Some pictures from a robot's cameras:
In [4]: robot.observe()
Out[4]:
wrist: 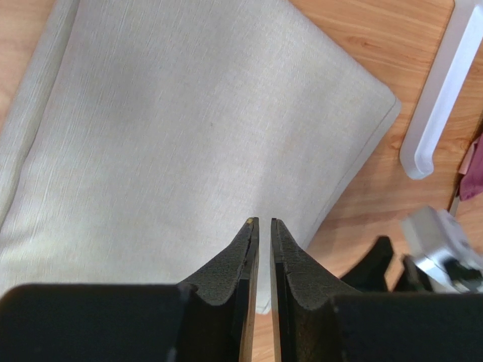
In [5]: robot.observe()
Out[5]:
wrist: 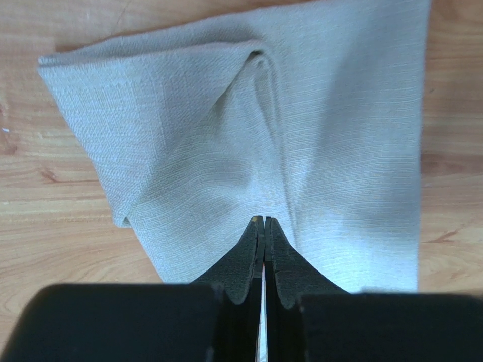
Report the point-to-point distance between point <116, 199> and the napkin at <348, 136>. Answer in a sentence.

A string stretched from point <116, 199> to the napkin at <348, 136> would measure 0.126 metres.

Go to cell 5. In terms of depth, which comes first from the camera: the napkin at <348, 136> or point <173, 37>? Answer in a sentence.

In the comparison between the napkin at <348, 136> and point <173, 37>, the closer to the camera is point <173, 37>.

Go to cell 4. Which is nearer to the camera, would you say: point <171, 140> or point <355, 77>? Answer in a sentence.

Of point <171, 140> and point <355, 77>, nearest the camera position is point <171, 140>.

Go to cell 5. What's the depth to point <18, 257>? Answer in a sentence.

Along the camera's viewing axis, point <18, 257> is 0.187 metres out.

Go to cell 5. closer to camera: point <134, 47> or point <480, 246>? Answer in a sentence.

When point <134, 47> and point <480, 246> are compared by distance to the camera, the closer is point <134, 47>.

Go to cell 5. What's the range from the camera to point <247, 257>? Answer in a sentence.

Point <247, 257> has a depth from the camera of 0.096 metres.

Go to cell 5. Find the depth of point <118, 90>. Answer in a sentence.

The photo places point <118, 90> at a depth of 0.143 metres.

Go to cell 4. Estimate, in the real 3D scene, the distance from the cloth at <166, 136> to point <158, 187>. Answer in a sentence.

In the real scene, the cloth at <166, 136> and point <158, 187> are separated by 0.039 metres, point to point.

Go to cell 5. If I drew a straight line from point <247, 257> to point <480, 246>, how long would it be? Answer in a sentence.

A string stretched from point <247, 257> to point <480, 246> would measure 0.245 metres.

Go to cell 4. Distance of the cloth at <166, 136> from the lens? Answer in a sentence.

From where the picture was taken, the cloth at <166, 136> is about 0.223 metres away.

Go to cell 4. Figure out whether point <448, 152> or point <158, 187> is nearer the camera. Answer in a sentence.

Of point <158, 187> and point <448, 152>, the lower depth value goes to point <158, 187>.

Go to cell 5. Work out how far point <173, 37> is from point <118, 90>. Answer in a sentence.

The actual distance between point <173, 37> and point <118, 90> is close to 0.032 metres.

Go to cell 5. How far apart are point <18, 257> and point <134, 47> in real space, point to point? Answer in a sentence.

The real-world distance between point <18, 257> and point <134, 47> is approximately 0.134 metres.

